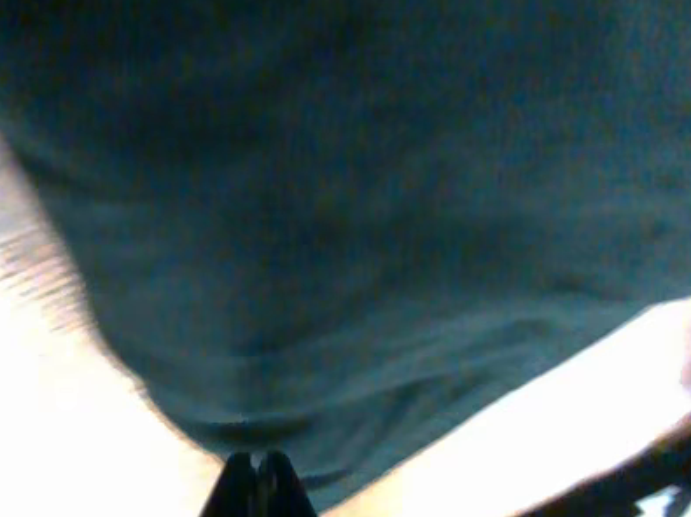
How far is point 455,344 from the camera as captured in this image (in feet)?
0.612

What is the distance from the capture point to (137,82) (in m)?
0.094

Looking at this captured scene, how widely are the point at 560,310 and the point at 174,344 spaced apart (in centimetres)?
13.1

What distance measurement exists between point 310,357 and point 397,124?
2.60 inches

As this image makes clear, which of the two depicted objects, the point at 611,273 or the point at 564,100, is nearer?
the point at 564,100

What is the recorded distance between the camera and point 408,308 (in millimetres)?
161

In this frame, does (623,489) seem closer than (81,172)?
No

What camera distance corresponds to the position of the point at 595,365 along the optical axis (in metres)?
0.246

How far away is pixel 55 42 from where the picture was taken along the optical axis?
85mm

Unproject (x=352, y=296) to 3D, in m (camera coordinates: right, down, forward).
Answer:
(0.001, 0.010, 0.148)

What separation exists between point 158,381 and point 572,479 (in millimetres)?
272

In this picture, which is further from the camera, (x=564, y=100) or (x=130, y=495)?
(x=130, y=495)

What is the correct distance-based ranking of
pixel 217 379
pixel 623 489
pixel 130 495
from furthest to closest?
pixel 623 489, pixel 130 495, pixel 217 379

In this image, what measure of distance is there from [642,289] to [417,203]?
11.8cm

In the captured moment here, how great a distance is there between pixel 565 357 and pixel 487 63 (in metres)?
0.143

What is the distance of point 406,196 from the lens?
0.137 m

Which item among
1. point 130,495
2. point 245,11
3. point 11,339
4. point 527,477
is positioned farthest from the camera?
point 527,477

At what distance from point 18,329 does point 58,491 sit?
0.234ft

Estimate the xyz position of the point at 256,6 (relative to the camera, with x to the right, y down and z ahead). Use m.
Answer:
(-0.015, -0.042, 0.095)

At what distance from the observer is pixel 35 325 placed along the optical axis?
12.0 cm

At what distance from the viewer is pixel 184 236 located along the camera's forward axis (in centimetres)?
11.8

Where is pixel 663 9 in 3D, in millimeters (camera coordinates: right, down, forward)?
(68, -54, 136)

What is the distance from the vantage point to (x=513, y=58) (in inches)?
4.94
